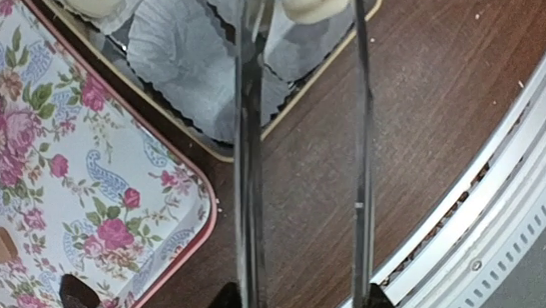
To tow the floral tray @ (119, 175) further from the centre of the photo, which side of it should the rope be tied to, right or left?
Left
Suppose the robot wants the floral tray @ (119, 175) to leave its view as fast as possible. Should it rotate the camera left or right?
Right
